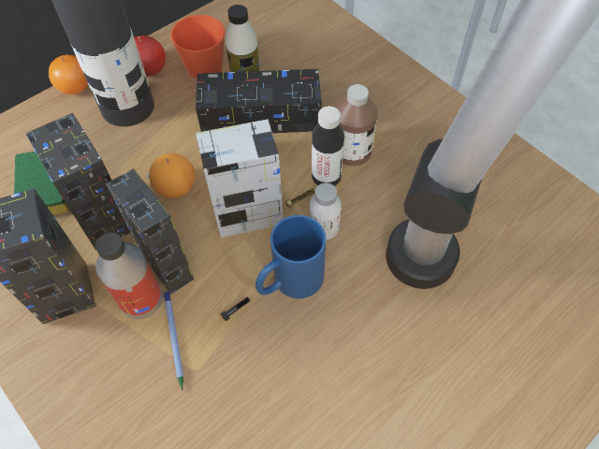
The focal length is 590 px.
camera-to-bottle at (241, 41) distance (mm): 921
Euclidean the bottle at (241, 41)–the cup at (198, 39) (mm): 161
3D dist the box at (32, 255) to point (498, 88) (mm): 527
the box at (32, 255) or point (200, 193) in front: box at (32, 255)
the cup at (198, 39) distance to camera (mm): 1051
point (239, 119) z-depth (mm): 945
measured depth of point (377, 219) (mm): 890
